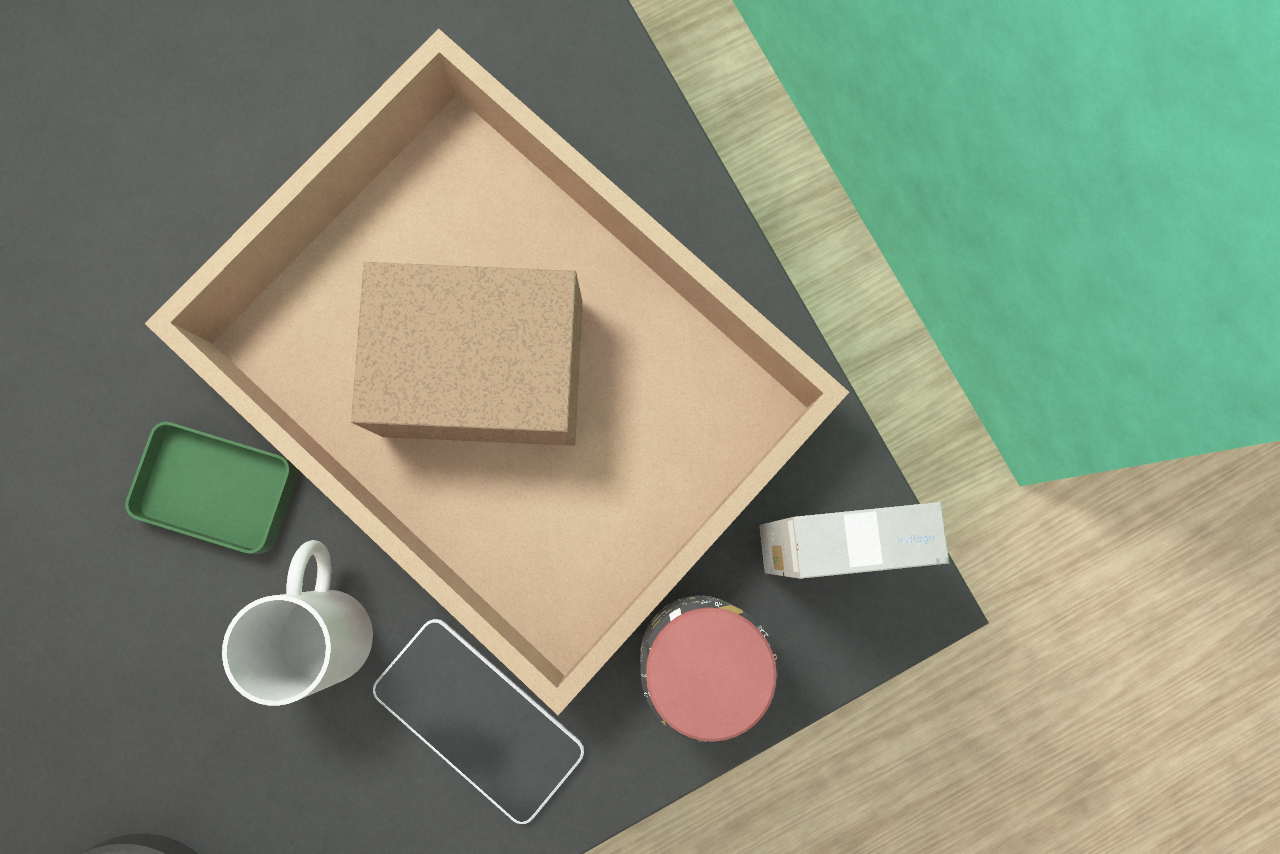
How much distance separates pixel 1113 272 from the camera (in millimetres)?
1006

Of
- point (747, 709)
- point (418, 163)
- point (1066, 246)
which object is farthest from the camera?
point (1066, 246)

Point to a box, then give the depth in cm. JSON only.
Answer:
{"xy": [855, 541], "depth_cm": 60.9}

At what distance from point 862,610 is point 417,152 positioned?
49.9 cm

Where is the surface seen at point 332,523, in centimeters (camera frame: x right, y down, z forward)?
(-23.5, 7.4, 78.2)

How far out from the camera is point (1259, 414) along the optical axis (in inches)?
35.68

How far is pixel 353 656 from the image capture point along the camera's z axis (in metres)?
0.72

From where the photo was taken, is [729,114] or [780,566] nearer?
[780,566]

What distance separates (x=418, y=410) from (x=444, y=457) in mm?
93

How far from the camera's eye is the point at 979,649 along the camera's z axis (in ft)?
4.86

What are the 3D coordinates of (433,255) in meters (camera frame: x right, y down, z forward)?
(-0.162, -0.135, 0.805)

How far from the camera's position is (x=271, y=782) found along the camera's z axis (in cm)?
75.8

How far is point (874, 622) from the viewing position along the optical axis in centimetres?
77.4

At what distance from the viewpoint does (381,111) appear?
0.75m

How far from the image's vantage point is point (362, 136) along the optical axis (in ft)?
2.46

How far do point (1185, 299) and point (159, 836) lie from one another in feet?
3.13

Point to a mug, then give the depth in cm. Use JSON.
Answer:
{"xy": [293, 640], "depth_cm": 76.7}

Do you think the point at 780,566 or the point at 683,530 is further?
the point at 683,530

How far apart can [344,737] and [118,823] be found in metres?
0.17
